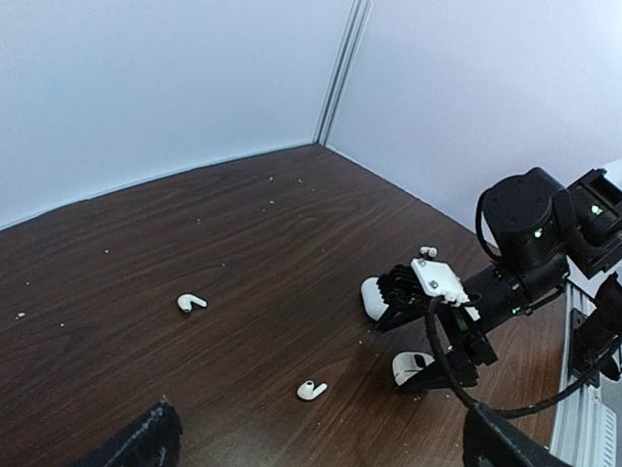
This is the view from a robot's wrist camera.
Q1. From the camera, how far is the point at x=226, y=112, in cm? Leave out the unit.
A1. 62.9

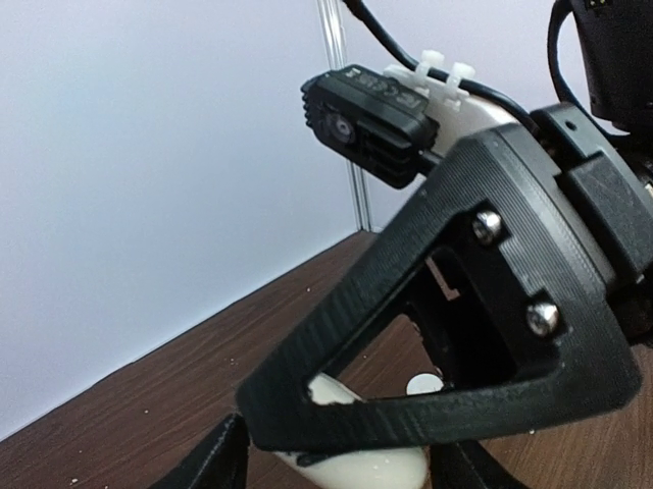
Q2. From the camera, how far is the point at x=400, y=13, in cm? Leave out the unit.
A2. 58.5

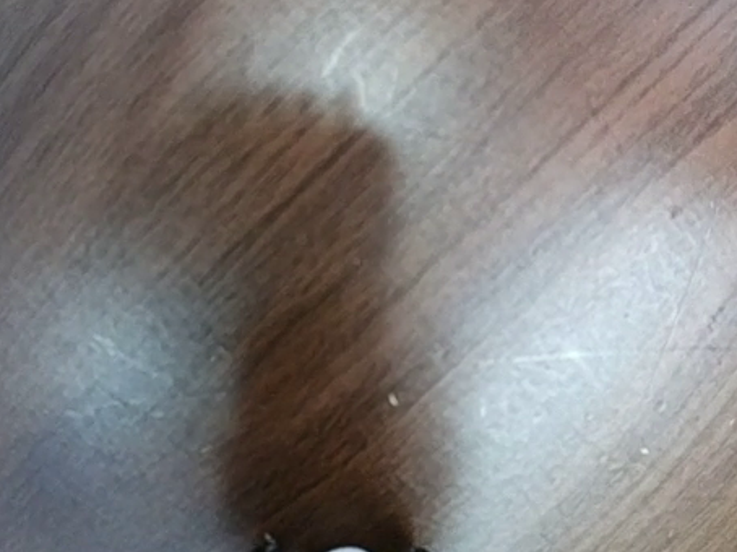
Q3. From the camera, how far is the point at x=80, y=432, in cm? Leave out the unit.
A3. 8.3

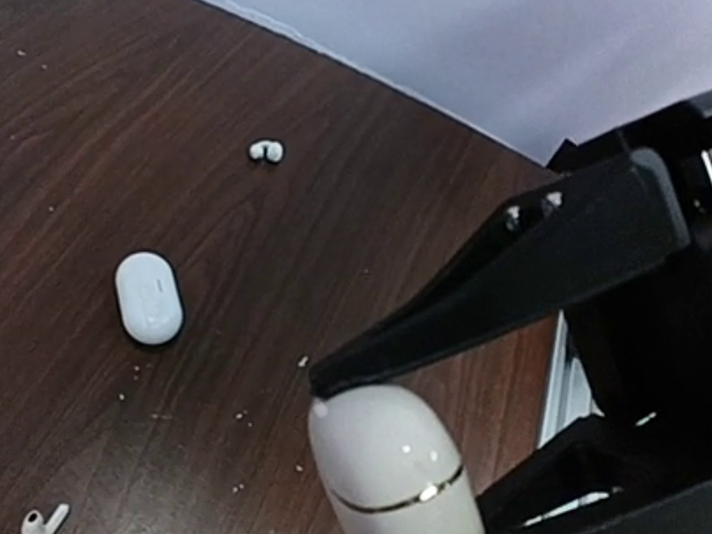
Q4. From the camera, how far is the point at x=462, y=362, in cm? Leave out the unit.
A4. 44.2

